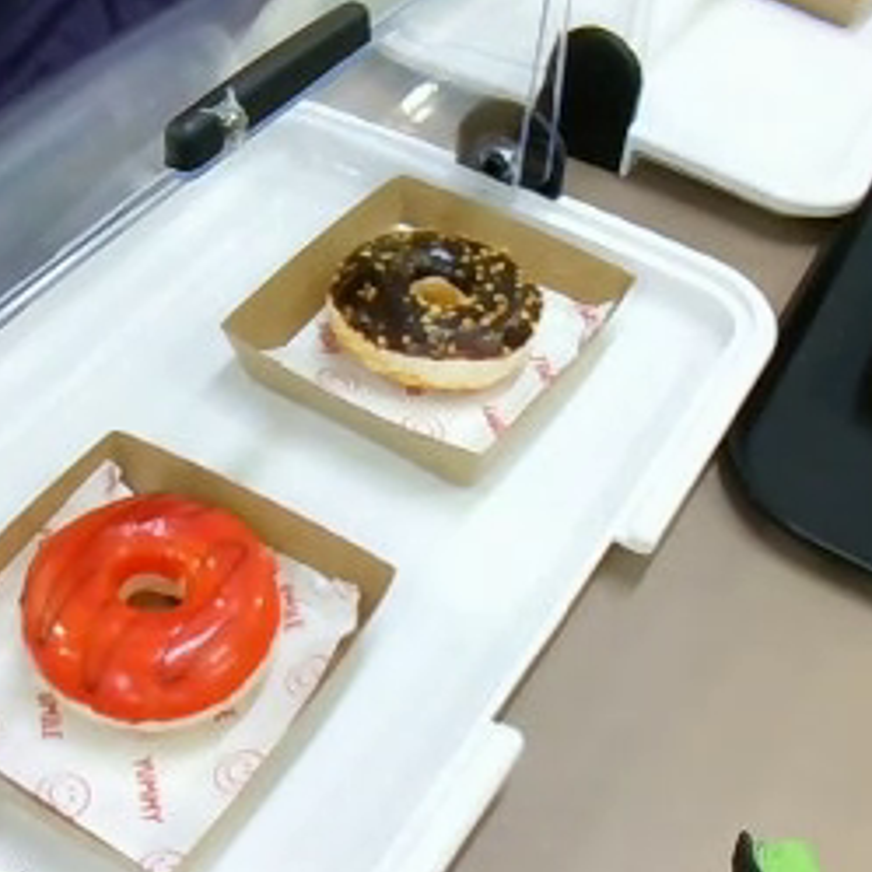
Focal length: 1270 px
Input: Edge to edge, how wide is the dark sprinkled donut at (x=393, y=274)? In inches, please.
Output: 3.8 inches
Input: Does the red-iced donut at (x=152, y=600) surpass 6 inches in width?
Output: no
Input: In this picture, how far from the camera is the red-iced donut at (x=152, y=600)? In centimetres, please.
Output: 44.7 centimetres
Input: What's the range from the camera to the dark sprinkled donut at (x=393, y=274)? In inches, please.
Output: 21.7 inches
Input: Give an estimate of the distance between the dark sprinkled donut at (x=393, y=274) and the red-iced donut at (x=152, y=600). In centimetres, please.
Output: 19.5 centimetres
